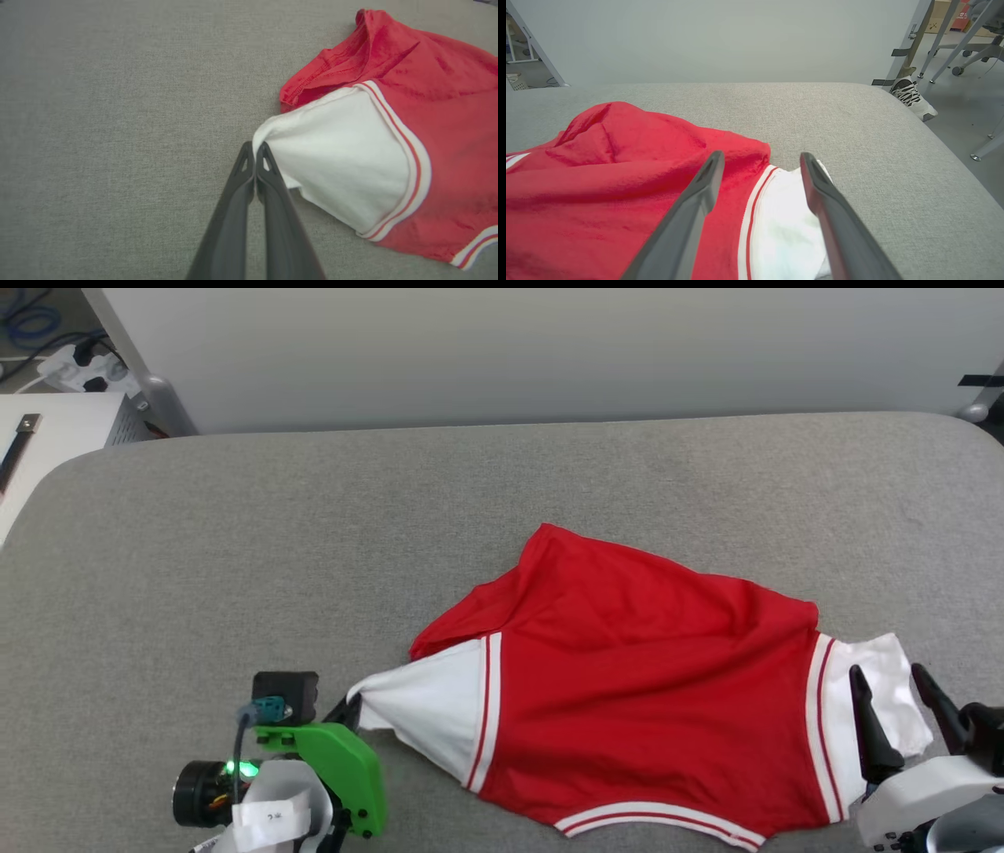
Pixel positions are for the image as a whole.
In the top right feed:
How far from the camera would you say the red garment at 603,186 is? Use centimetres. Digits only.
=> 18
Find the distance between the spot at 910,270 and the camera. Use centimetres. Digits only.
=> 16
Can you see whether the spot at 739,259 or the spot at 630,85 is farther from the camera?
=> spot at 630,85
